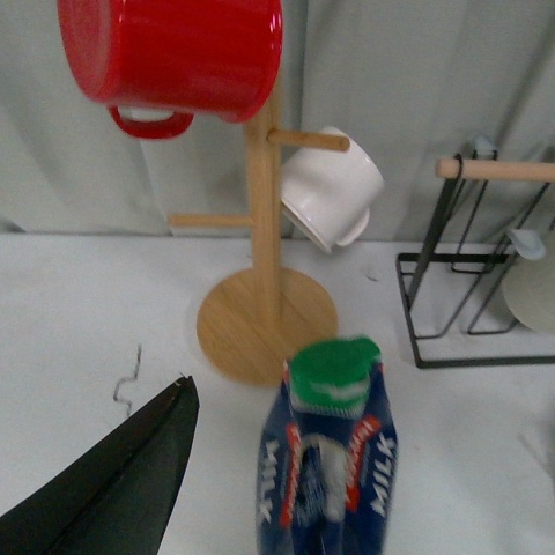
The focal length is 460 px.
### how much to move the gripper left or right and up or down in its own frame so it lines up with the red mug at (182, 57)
The gripper should go 68 millimeters to the left and 57 millimeters up.

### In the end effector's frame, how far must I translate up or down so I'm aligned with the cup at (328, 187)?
For the arm to point straight at the cup at (328, 187), its up/down shift in the gripper's own frame is 31 millimeters down.

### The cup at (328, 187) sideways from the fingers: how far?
It comes to 13 millimeters to the left.

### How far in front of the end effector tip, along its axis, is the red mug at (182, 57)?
119 millimeters from the fingertips.

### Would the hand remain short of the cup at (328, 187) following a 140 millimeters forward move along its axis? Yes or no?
Yes

